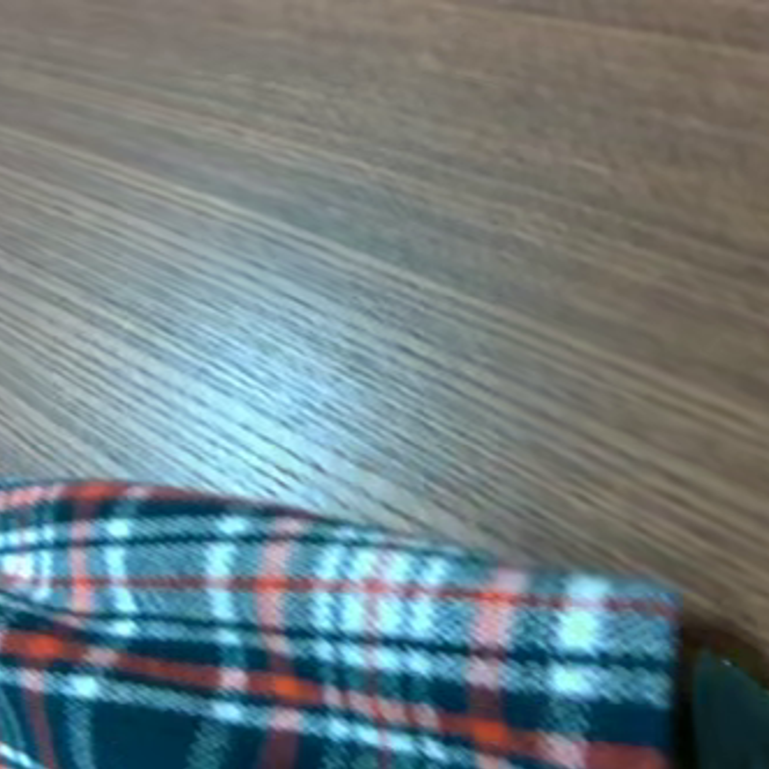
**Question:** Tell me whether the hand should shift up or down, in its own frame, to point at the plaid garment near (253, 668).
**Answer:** Down.

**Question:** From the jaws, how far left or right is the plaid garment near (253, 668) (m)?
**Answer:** Left: 0.016 m.

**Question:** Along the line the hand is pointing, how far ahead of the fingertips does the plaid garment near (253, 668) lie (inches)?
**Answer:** 1.2 in.

